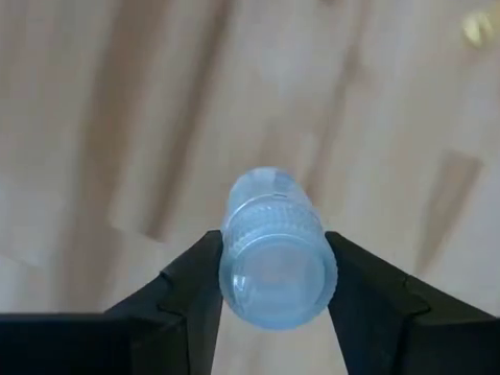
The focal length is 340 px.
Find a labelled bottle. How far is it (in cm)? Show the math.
Pixel: (279, 272)
Edges: (223, 248), (330, 248)
Size in pixels = 330 - 223 = 107 px
Real size ~ 2.8 cm
Distance from the camera = focal length * real size / size in pixels = 340 * 2.8 / 107 = 8.9 cm
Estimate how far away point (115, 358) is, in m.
0.035
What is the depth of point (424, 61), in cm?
24.9
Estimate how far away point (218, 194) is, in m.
0.258
